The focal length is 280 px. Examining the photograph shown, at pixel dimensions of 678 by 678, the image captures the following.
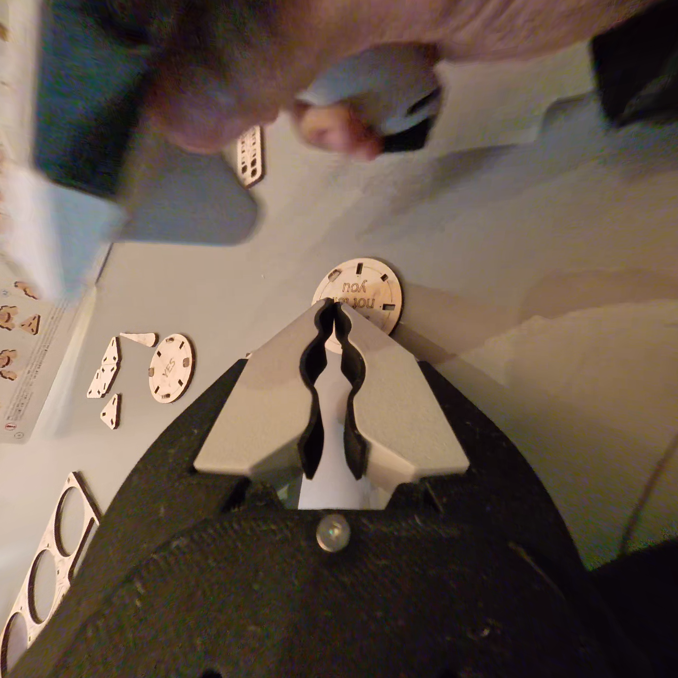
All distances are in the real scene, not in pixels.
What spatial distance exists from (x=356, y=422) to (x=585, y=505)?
8.6 centimetres

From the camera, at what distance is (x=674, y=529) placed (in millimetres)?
84

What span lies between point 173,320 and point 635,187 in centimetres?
27.9

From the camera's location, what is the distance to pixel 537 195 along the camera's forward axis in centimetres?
12.0

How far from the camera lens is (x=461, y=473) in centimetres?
6.4

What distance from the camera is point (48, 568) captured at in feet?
0.81

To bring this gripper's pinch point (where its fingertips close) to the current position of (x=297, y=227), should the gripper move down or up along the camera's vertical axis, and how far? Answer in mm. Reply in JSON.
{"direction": "up", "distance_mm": 58}

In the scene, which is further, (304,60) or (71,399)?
(71,399)

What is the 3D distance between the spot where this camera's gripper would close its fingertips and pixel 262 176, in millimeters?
134

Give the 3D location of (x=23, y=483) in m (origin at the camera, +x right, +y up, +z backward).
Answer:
(-0.343, -0.157, -0.309)

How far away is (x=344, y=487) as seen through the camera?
0.14 meters

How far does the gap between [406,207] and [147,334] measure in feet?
0.75

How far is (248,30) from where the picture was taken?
0.06 meters

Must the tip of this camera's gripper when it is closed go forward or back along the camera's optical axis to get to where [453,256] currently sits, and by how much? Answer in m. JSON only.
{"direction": "back", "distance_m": 0.020}

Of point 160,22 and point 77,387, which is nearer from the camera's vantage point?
point 160,22

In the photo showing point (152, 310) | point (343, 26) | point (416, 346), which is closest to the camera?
point (343, 26)

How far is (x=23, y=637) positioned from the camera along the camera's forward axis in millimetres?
245

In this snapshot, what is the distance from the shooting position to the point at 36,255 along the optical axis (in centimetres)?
7.6

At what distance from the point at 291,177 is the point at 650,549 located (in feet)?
0.79

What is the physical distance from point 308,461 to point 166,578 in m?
0.03

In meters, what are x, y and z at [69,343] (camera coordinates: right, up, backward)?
(-0.293, -0.005, -0.309)

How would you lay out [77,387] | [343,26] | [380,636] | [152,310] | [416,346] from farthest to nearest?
1. [77,387]
2. [152,310]
3. [416,346]
4. [343,26]
5. [380,636]

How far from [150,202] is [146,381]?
199 mm

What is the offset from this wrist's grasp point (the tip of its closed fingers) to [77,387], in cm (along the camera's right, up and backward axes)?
(-27.0, -6.4, -14.0)

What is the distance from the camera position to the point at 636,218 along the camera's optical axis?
103 mm

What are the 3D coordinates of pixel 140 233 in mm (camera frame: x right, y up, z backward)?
(-59, 32, -85)
